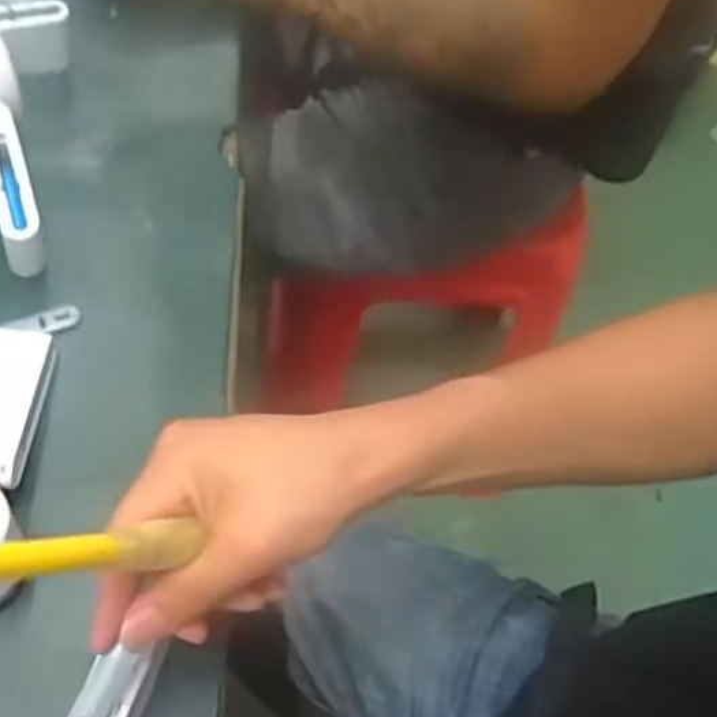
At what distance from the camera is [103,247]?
54.6 cm

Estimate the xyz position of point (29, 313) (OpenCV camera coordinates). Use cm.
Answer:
(-19.7, -2.8, 50.5)

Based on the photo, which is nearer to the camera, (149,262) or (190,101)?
(149,262)

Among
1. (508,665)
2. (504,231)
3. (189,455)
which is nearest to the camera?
(189,455)

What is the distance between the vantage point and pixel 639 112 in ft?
2.775

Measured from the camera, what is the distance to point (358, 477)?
0.358m

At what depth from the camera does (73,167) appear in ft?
1.881

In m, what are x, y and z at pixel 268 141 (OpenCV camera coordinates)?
(-0.084, -0.181, 0.792)

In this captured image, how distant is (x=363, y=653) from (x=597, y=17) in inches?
16.40

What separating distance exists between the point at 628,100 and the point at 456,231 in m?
0.164

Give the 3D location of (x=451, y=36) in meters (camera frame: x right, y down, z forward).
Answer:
(0.052, -0.201, 0.631)

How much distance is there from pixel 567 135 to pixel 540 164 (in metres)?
0.030

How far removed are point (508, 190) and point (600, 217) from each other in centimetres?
100.9

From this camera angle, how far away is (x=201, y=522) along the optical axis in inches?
13.48

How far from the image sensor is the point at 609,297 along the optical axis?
1.813m

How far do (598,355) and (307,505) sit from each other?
14.7cm

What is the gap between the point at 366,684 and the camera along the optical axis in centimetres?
60.1

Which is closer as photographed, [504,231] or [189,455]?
[189,455]

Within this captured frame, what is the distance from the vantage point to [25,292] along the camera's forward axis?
1.675ft

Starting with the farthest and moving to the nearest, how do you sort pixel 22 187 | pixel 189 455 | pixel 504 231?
pixel 504 231, pixel 22 187, pixel 189 455

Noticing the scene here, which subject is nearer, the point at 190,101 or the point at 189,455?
the point at 189,455

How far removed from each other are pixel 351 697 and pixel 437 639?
0.084 m

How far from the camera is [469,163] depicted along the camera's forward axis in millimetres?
832
